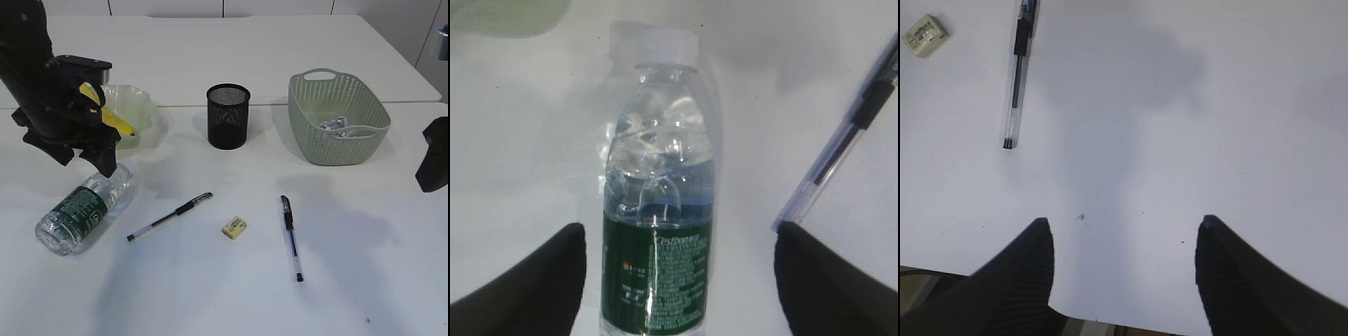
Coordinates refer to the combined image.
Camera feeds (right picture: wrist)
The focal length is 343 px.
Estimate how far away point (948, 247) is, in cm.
32.8
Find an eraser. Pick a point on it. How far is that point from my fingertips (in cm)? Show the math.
Where the fingertips would meet: at (1122, 226), depth ~ 12.1 cm
Eraser: at (924, 33), depth ~ 29.9 cm
Forward = object depth - fingertip depth = 29.9 - 12.1 = 17.8 cm
Right of the fingertips ~ -17.2 cm
Down from the fingertips ~ -13.0 cm
Total distance = sqrt(forward**2 + right**2 + down**2) = sqrt(17.8**2 + (-17.2)**2 + (-13.0)**2) = 28.0 cm
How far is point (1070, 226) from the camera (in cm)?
31.8
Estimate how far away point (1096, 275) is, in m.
0.320
